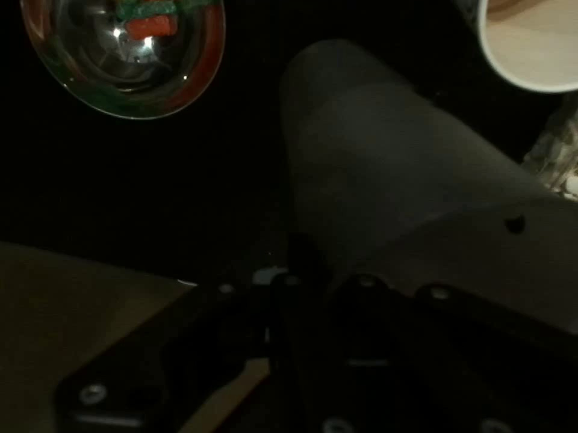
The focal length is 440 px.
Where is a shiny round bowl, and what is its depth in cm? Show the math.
Pixel: (131, 100)
Edge pixels: (40, 60), (221, 60)
Span in the image = 221 - 40 = 181 px
Physical span ≈ 11.5 cm
Depth = focal length · physical span / span in the image = 440 · 11.5 / 181 = 28.0 cm
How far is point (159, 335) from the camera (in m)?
0.102
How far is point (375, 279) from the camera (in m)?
0.129
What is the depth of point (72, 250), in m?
0.451
